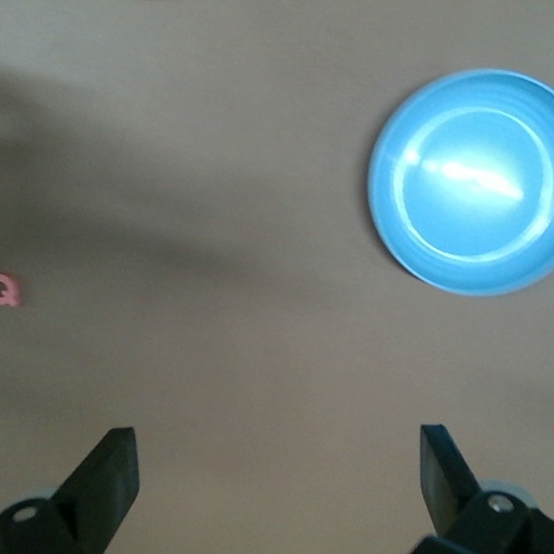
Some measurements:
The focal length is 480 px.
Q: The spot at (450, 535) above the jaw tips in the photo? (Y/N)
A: N.
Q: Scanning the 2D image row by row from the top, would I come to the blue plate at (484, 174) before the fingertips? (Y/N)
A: Y.
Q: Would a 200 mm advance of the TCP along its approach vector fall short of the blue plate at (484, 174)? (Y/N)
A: Y.
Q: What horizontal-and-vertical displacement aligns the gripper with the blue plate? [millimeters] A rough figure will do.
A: Right: 173 mm and up: 102 mm.
